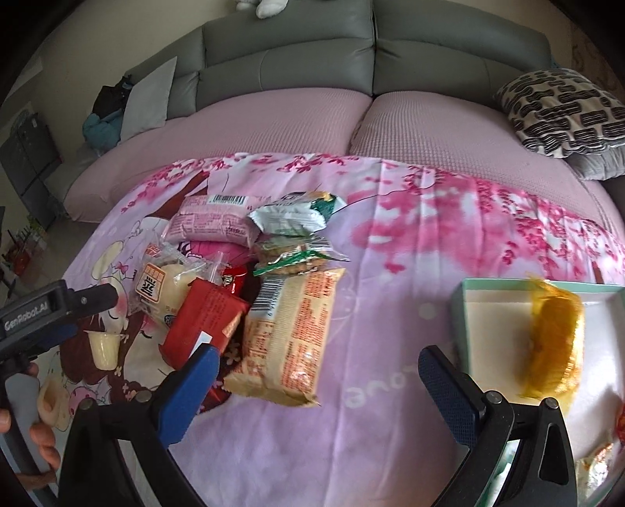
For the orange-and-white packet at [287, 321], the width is 53 millimeters.
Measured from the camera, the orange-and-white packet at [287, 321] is 145 millimeters away.
